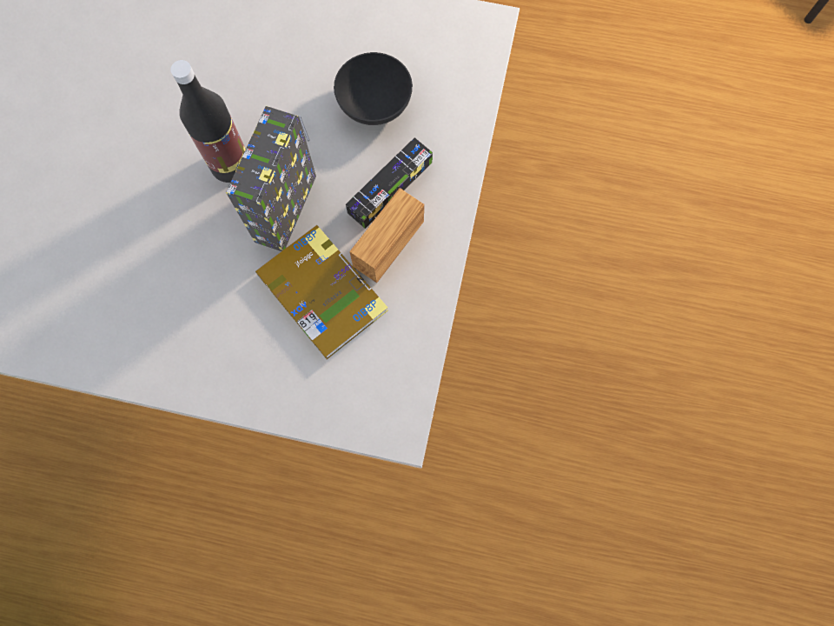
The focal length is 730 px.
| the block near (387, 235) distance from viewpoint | 4.1 ft. |
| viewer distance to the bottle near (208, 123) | 3.9 ft. |
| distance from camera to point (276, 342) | 4.2 ft. |
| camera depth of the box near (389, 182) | 4.3 ft. |
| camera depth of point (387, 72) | 4.6 ft. |
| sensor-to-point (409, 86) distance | 4.5 ft. |
